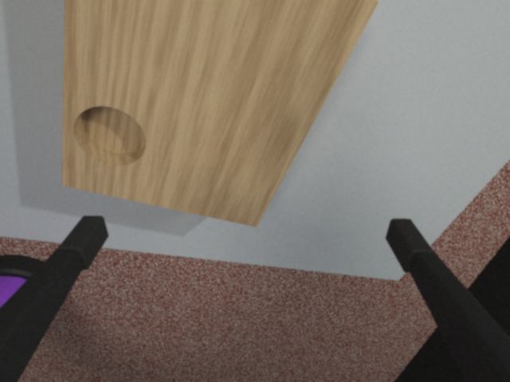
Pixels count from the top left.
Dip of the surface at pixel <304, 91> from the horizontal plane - 0 deg
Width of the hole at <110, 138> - 4.3 centimeters
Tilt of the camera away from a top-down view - 40 deg
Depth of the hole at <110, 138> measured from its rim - 1.5 centimeters
